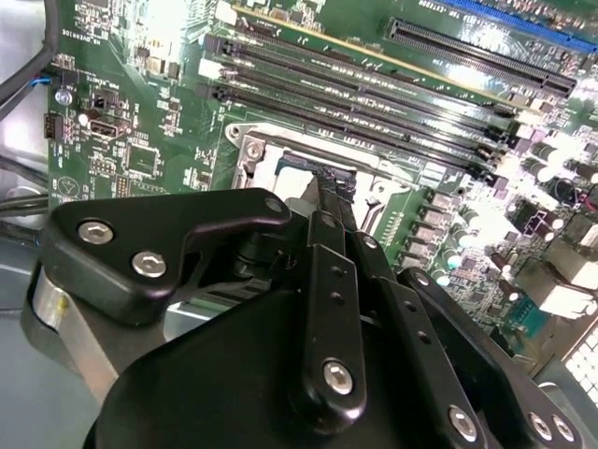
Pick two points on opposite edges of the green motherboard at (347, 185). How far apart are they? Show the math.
True span ≈ 29.7 cm
Edge pixels: (50, 185), (591, 185)
Span in pixels = 591 − 50 = 541 px
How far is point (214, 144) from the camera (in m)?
0.195
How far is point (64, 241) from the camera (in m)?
0.067
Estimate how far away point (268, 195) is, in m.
0.116
